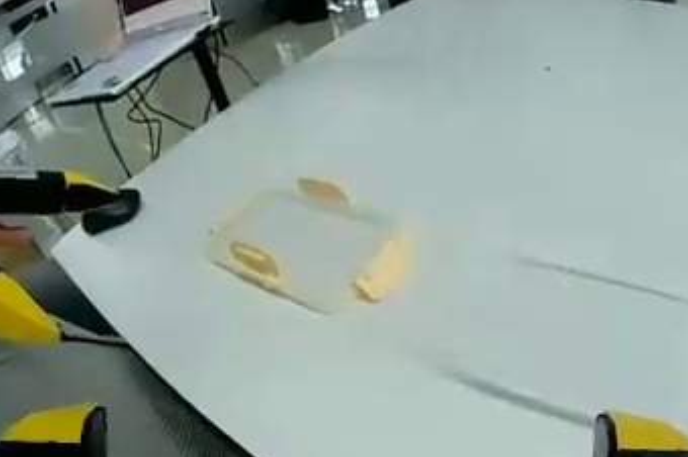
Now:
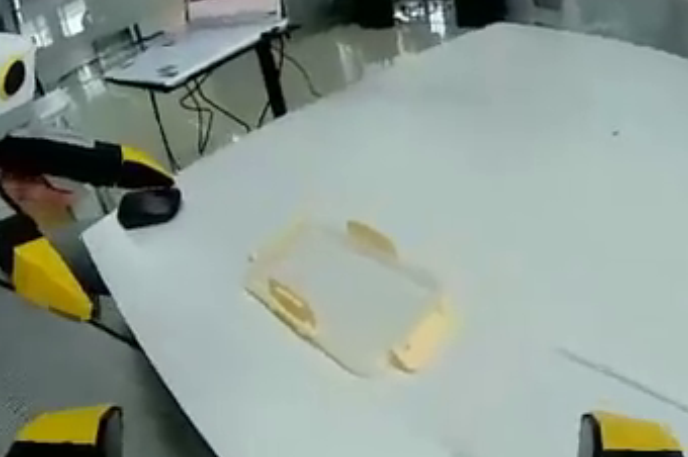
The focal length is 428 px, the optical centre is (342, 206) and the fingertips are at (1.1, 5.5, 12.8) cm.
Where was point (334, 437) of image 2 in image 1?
[311, 374]
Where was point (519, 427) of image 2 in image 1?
[490, 333]
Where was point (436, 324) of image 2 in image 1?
[395, 254]
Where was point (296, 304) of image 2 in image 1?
[258, 259]
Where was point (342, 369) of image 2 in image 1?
[309, 310]
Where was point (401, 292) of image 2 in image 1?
[358, 233]
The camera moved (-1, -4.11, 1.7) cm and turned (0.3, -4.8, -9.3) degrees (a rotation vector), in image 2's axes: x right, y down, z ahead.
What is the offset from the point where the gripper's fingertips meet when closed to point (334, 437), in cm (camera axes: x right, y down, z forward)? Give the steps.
Same point in image 1: (311, 374)
Lens distortion: too large to triangulate
Depth ≈ 25.0 cm
Right of the camera ≈ -0.5 cm
Down from the camera ≈ 15.1 cm
From the fingertips = (right, down, depth) - fingertips = (-0.5, 15.1, 25.0) - (1.1, 5.5, 12.8) = (-1.6, 9.6, 12.2) cm
Would the fingertips close on that exact spot? no
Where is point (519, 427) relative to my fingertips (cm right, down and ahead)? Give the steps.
Same point in image 1: (490, 333)
Lens distortion: too large to triangulate
Depth ≈ 22.9 cm
Right of the camera ≈ 11.2 cm
Down from the camera ≈ 14.1 cm
From the fingertips = (right, down, depth) - fingertips = (11.2, 14.1, 22.9) - (1.1, 5.5, 12.8) = (10.1, 8.6, 10.1) cm
Would the fingertips close on that exact spot? no
